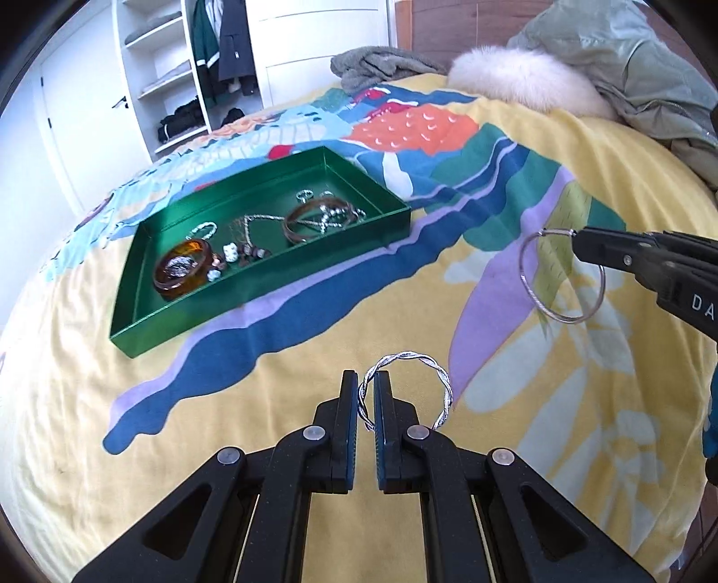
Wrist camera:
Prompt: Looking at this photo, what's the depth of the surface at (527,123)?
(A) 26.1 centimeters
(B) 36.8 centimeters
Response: A

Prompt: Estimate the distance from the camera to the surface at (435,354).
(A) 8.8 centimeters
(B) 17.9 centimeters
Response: B

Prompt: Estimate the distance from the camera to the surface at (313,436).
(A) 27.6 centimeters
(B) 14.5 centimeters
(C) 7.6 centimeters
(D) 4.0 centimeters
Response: C

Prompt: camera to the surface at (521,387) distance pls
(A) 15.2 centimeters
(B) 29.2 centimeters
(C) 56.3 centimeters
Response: A

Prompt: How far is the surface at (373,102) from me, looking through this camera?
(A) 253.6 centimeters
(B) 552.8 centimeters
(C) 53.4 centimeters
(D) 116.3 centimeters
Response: C

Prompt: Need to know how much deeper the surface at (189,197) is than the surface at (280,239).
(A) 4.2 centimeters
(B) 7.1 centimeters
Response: A

